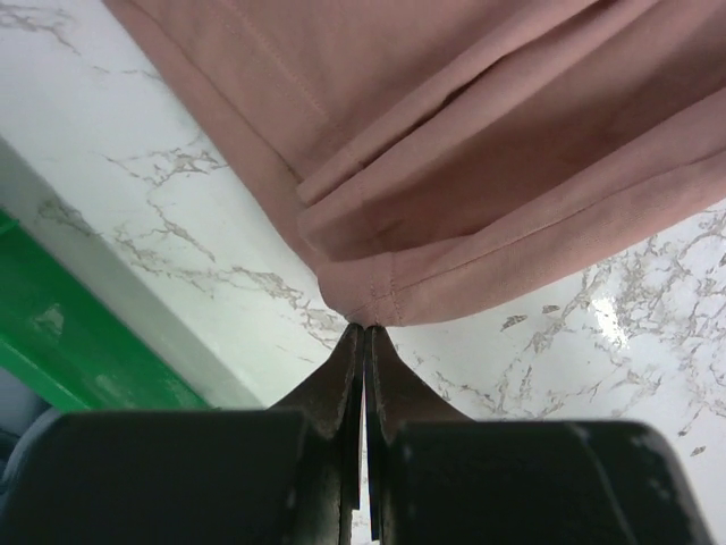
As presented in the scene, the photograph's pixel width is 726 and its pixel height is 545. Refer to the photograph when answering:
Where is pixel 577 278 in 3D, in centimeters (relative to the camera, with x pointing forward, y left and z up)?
(22.4, -10.6, -0.2)

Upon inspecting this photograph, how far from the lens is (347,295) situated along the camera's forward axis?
14.3 centimetres

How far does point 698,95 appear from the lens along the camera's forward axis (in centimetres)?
17.5

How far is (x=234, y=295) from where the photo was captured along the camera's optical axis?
0.214m

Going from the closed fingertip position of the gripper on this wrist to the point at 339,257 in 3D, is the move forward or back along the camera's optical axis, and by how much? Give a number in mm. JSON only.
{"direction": "forward", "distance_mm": 41}

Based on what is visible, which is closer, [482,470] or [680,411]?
[482,470]

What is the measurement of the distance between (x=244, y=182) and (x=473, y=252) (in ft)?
0.335

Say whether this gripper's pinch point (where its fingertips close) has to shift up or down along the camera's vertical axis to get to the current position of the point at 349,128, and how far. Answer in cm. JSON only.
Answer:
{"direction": "up", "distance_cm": 7.6}

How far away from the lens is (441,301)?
0.148 meters

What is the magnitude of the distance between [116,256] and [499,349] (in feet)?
0.644

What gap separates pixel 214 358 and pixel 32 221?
0.101m

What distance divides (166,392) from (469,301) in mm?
152

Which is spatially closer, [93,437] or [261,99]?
[93,437]

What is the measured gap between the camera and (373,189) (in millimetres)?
175

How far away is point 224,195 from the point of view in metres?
0.191

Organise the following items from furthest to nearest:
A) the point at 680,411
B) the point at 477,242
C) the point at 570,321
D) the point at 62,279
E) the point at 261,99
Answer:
the point at 680,411 > the point at 570,321 > the point at 62,279 > the point at 261,99 > the point at 477,242

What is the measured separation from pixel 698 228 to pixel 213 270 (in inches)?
9.26

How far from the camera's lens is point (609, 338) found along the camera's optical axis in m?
0.244

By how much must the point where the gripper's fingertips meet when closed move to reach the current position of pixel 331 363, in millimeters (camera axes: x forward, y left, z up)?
(-45, 7, -2)

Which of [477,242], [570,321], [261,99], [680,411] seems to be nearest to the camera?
[477,242]

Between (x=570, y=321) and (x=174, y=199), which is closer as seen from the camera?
(x=174, y=199)

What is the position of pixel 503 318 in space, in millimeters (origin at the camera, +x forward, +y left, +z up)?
(232, -70, -23)

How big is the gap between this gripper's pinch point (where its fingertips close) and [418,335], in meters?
0.089

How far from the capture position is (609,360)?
25.2cm

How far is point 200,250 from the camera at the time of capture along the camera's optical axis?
0.661ft

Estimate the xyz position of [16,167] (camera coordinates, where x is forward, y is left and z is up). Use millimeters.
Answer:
(178, 143, 43)

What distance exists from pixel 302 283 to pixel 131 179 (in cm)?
8.5
